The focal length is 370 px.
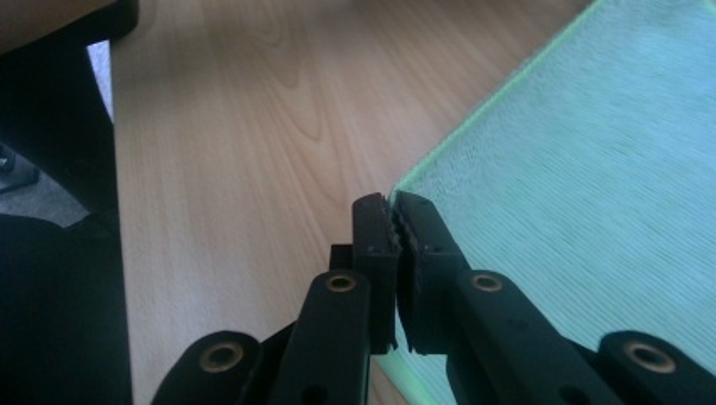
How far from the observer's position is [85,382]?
15.7 cm

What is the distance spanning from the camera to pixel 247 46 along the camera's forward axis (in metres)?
0.220

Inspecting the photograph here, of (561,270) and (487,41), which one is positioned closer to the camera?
(561,270)

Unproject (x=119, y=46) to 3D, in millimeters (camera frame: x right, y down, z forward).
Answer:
(-153, -100, 233)

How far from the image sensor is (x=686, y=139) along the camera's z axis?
0.169 metres

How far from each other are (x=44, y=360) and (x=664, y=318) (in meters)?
0.242

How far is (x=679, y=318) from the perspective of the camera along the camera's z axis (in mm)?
118

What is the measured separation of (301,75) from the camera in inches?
8.05

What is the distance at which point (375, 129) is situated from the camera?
18.2 cm

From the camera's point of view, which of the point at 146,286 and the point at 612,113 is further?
the point at 612,113

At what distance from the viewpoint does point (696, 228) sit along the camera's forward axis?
0.465ft

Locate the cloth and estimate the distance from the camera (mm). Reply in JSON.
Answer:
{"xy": [593, 169], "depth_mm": 166}

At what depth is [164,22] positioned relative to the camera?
9.42 inches

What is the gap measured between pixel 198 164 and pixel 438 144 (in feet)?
0.384

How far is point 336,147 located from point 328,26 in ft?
0.298

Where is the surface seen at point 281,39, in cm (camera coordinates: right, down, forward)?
(-4.6, -9.8, 22.0)

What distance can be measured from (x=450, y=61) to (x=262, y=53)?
0.108m
